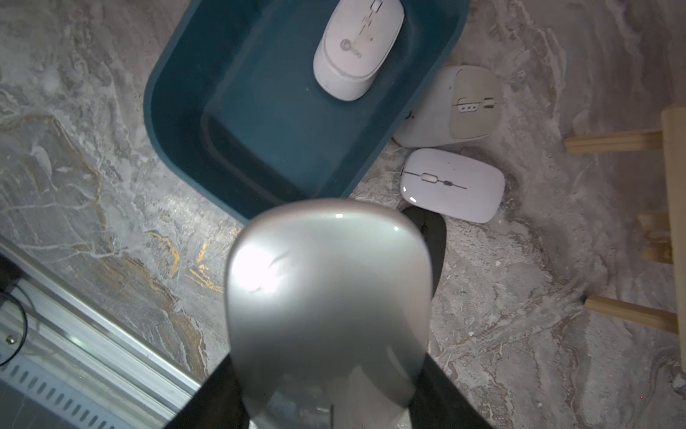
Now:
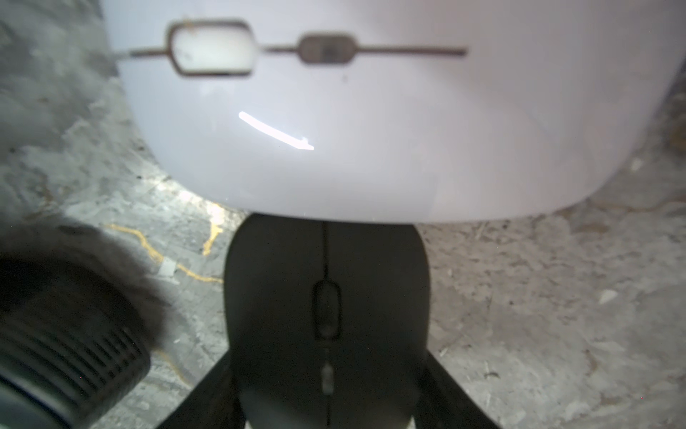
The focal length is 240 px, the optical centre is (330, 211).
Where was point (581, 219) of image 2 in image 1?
[488, 233]
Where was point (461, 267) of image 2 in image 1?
[457, 242]
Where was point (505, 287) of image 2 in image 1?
[469, 253]
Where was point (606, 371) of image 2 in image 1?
[501, 299]
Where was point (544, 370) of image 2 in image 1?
[480, 294]
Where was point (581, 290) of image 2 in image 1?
[490, 259]
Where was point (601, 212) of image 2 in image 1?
[493, 233]
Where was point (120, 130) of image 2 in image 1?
[382, 181]
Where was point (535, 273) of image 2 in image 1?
[477, 249]
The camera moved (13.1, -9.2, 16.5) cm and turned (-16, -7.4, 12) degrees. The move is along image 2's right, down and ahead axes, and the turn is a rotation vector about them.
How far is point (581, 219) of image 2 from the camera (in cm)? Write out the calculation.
Match in image 1: (488, 233)
Lens distortion: small
With the camera's turn undone = (488, 233) rotated by (16, 7.4, -12) degrees = (537, 122)
Parallax in y = 122 − 219 = -97 px
Pixels from centre = 122 − 211 = -89 px
Depth = (focal length × move down − pixels from centre × move ahead) ÷ parallax = (240 × (-9.2) − (-89) × 16.5) ÷ (-97) = (-2208 − (-1468.5)) ÷ (-97) = -739.5 ÷ (-97) = 7.6 cm
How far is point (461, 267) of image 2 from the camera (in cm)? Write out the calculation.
Match in image 1: (457, 242)
Lens distortion: small
With the camera's turn undone = (457, 242) rotated by (16, 7.4, -12) degrees = (500, 141)
Parallax in y = 141 − 267 = -126 px
Pixels from centre = 141 − 211 = -70 px
Depth = (focal length × move down − pixels from centre × move ahead) ÷ parallax = (240 × (-9.2) − (-70) × 16.5) ÷ (-126) = (-2208 − (-1155)) ÷ (-126) = -1053 ÷ (-126) = 8.4 cm
